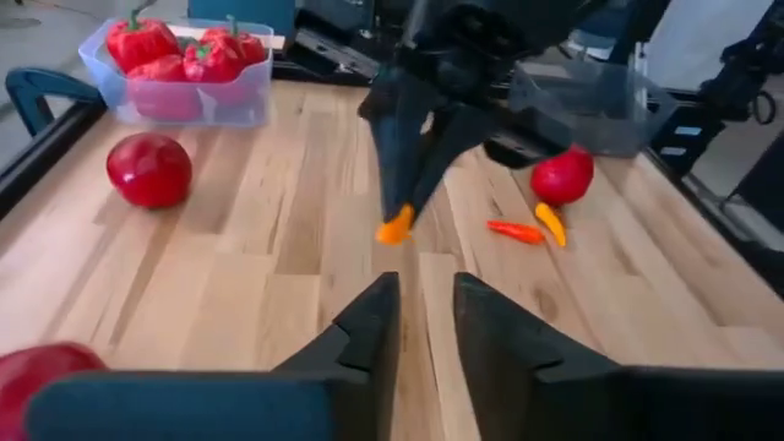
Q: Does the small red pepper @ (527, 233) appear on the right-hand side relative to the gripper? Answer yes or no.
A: Yes.
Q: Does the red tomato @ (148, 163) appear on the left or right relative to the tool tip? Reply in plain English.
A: Left!
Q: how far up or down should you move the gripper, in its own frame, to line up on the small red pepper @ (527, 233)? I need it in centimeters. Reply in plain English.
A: You'd move 9 centimetres down.
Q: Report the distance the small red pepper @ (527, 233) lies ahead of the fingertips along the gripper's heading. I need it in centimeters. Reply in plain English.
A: About 28 centimetres.
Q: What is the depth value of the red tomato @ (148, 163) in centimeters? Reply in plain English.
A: 34 centimetres or so.
